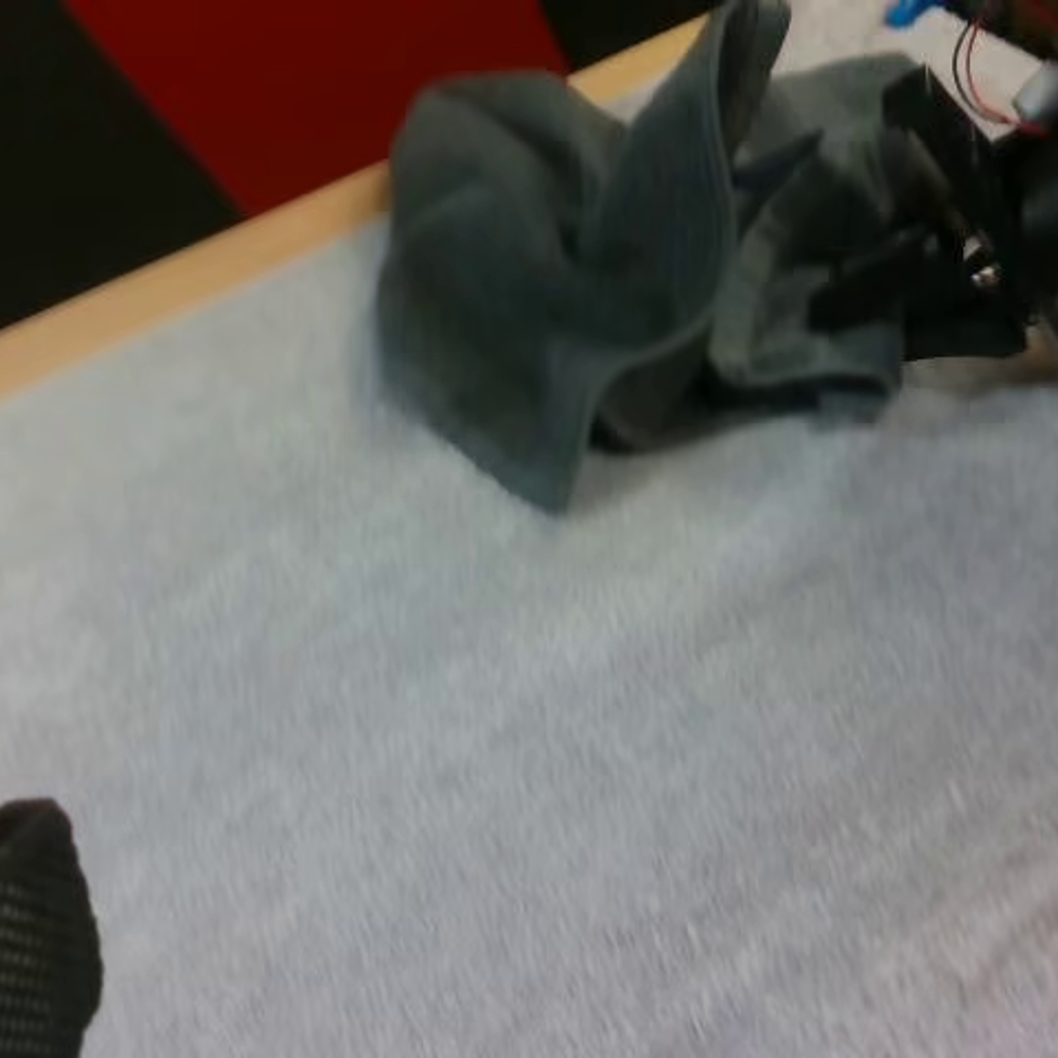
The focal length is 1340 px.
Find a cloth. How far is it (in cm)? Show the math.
Position in the image: (598, 274)
Edge pixels: (381, 330), (911, 179)
Apparent size = sqrt((911 - 381)^2 + (330 - 179)^2) = 551 px
Real size: about 23.2 cm
Depth = focal length * real size / apparent size = 1340 * 23.2 / 551 = 56.4 cm
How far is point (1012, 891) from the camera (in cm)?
43.3
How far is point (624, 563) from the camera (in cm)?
52.2
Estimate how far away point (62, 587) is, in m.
0.516
